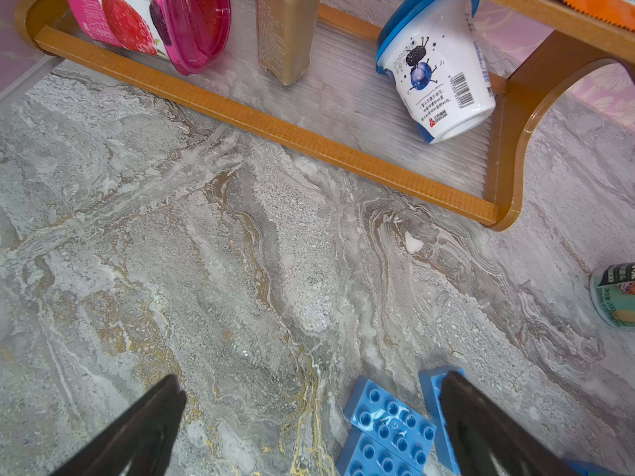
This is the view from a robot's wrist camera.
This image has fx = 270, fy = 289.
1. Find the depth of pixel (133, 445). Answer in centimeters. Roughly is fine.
7
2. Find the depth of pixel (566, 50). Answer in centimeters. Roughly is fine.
25
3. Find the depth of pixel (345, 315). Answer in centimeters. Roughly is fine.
24
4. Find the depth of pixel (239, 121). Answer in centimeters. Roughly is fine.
25
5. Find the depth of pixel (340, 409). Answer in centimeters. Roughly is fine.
22
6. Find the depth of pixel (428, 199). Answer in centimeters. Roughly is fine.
27
